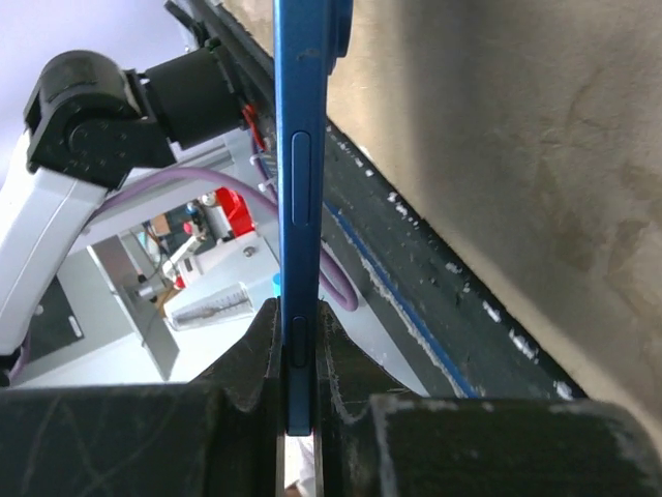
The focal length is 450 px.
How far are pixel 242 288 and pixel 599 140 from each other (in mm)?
660

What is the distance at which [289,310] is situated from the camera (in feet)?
0.337

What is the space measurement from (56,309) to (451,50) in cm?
117.6

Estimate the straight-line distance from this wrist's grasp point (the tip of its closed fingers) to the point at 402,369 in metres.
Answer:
0.139

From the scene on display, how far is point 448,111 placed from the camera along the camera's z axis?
0.410 ft

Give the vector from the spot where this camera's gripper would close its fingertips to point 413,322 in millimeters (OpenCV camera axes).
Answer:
(49, 7, 66)

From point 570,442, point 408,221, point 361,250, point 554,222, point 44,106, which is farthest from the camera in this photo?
point 44,106

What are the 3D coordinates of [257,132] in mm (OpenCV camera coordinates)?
(-56, -87, 337)

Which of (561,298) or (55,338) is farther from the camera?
(55,338)

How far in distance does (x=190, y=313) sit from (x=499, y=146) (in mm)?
672

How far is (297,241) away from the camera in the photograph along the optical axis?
91mm

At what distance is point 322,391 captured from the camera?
7.6 cm

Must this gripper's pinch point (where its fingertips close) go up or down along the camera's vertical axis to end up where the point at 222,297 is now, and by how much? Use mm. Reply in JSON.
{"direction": "down", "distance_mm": 51}

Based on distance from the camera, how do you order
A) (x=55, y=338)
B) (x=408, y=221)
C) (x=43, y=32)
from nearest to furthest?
(x=408, y=221) < (x=43, y=32) < (x=55, y=338)

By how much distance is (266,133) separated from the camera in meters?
0.326

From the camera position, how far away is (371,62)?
152mm

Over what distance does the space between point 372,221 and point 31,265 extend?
0.276m

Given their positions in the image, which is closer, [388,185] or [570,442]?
[570,442]

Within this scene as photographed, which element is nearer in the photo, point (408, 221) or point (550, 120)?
point (550, 120)

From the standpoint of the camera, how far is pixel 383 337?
0.282m

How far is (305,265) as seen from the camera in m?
0.095

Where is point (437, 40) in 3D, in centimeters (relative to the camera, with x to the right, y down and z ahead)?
(2.7, -5.3, 11.6)

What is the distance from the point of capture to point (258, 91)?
286mm

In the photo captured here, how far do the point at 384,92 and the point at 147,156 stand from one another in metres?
0.206

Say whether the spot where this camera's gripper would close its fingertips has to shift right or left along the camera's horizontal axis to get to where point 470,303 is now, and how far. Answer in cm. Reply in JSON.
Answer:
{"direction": "right", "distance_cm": 5.9}

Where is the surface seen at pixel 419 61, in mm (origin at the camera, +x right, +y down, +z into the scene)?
(24, -52, 127)

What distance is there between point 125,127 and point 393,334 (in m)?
0.211
